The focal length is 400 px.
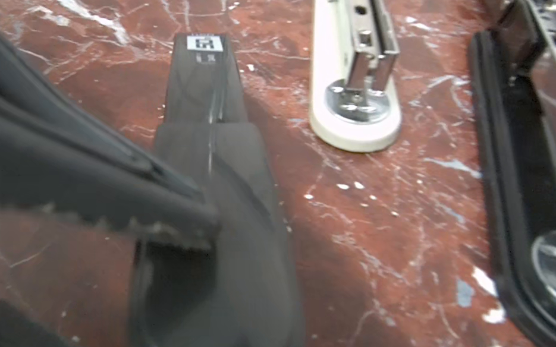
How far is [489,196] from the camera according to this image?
0.16 metres

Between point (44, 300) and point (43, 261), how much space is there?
1.4 cm

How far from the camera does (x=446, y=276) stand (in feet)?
0.48

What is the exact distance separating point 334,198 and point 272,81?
0.236 ft

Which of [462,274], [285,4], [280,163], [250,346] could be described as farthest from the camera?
[285,4]

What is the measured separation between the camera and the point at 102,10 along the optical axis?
23.5 cm

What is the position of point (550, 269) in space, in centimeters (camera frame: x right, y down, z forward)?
(7.9, 2.7, 14.0)

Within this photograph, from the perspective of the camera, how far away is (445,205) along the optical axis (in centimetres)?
16.5

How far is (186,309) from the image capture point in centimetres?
5.9

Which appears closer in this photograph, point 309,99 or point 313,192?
point 313,192

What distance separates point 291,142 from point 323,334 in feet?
0.25

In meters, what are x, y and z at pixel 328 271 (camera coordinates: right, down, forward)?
(0.015, 0.030, 0.141)

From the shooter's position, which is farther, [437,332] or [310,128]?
[310,128]

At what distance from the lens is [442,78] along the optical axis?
21.7 cm

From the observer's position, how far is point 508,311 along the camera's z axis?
0.14 meters

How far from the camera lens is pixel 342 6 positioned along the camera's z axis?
21.3cm

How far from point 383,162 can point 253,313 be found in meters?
0.13

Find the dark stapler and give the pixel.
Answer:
(214, 150)
